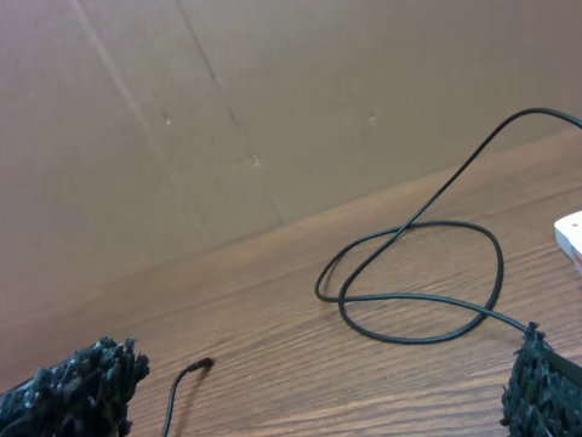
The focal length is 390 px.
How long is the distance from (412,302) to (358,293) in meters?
0.07

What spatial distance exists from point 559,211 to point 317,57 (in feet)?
1.21

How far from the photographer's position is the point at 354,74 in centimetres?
55.6

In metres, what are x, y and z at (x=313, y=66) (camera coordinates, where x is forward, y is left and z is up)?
(0.559, -0.033, 0.217)

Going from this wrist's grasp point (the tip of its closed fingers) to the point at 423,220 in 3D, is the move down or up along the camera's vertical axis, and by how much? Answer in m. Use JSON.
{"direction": "up", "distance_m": 0.032}

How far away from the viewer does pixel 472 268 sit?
37.1cm

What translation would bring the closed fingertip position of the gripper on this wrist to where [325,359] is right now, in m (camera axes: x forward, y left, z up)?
(0.262, -0.024, -0.094)

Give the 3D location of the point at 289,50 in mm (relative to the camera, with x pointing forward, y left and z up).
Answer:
(554, 2, 237)

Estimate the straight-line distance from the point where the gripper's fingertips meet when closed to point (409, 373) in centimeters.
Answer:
24.2

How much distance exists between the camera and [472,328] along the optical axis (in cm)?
31.1

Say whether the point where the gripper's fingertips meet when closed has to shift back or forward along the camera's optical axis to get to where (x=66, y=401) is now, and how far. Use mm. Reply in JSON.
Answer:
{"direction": "back", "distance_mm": 20}

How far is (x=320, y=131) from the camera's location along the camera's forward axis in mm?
598

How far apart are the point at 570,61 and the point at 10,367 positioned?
940 mm

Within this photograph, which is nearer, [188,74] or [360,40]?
[360,40]

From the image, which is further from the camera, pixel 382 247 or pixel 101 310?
pixel 101 310

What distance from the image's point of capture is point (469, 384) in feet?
0.89

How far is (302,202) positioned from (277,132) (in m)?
0.12

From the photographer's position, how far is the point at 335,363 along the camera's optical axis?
1.137 feet

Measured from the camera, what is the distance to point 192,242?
71.5cm

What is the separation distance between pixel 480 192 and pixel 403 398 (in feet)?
1.01

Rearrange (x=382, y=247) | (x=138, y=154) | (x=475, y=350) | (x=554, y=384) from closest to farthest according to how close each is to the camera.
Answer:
(x=554, y=384)
(x=475, y=350)
(x=382, y=247)
(x=138, y=154)

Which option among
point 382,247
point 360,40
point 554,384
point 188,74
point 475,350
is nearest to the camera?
point 554,384

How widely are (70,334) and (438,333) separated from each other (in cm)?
57.9

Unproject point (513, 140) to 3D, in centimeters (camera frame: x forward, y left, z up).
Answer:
(55.9, -33.3, 11.7)

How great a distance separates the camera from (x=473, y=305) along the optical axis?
1.021 ft

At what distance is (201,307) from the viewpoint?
542mm

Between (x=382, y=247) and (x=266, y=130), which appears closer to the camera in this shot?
(x=382, y=247)
